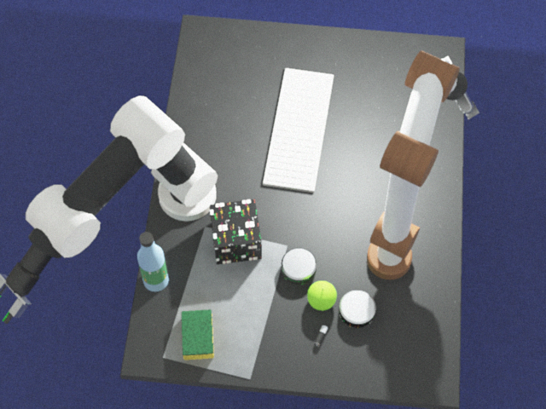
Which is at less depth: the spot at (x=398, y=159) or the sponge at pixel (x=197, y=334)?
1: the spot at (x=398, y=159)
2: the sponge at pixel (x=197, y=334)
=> 1: the spot at (x=398, y=159)
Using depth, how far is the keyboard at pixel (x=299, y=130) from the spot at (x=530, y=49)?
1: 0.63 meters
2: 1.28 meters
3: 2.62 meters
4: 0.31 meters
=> 2: 1.28 meters
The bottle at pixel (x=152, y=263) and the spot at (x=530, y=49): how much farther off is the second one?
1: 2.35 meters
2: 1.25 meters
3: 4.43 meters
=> 2: 1.25 meters
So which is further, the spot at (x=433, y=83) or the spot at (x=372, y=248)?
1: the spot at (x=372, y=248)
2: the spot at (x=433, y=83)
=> 1: the spot at (x=372, y=248)
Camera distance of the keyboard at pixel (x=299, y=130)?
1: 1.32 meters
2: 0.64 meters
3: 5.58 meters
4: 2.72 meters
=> 4: 2.72 meters
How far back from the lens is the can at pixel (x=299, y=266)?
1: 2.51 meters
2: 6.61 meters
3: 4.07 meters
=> 1: 2.51 meters
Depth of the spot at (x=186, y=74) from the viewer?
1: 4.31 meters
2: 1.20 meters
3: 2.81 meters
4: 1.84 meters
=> 3: 2.81 meters
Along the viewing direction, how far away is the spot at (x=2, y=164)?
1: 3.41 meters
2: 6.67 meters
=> 1: 3.41 meters
